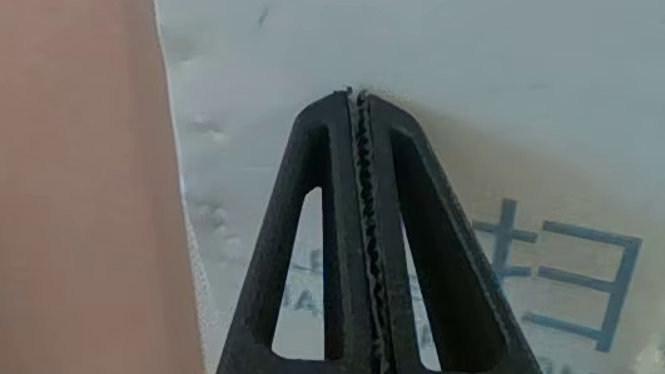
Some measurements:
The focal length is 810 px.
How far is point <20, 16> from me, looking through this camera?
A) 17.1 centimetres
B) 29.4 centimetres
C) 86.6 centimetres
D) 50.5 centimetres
B)
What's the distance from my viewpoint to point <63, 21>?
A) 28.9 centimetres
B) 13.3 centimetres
A)
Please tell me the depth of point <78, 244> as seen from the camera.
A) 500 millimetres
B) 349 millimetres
B)
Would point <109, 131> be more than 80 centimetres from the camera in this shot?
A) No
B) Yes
A)
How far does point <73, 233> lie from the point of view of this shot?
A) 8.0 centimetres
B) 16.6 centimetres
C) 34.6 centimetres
C)
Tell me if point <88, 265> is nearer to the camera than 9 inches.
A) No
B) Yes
A)
